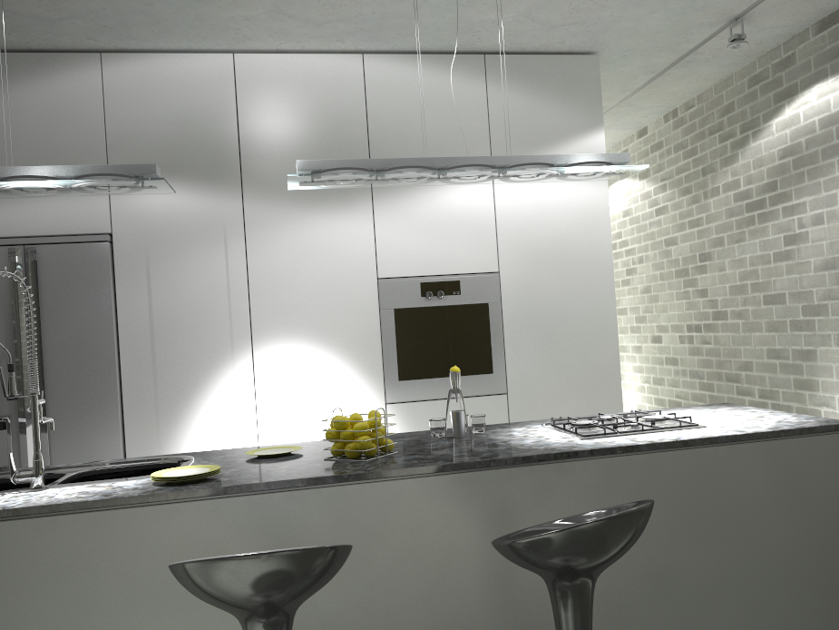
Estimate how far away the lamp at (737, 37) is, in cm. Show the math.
Edge pixels: (737, 19), (737, 49)
Real size ≈ 16.4 cm
Apparent size = 49 - 19 = 30 px
Focal length ≈ 800 px
Distance from the camera = focal length · real size / apparent size = 800 · 16.4 / 30 = 437.3 cm
